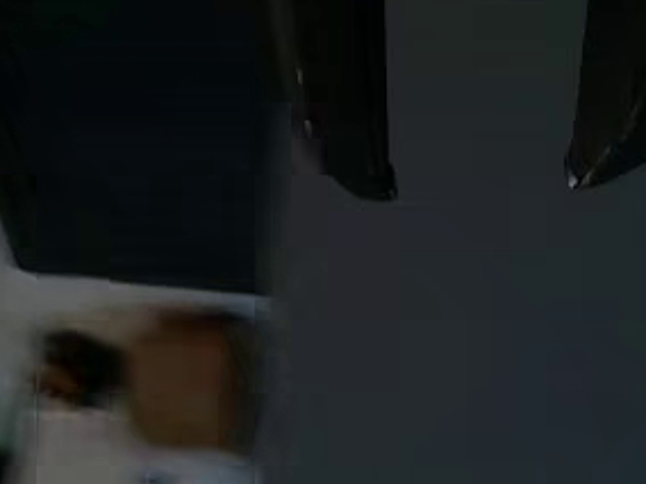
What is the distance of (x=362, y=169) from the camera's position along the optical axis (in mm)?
96

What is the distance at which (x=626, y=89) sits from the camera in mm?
85

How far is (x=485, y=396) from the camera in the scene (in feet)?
0.92

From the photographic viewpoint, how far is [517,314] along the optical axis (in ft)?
0.95
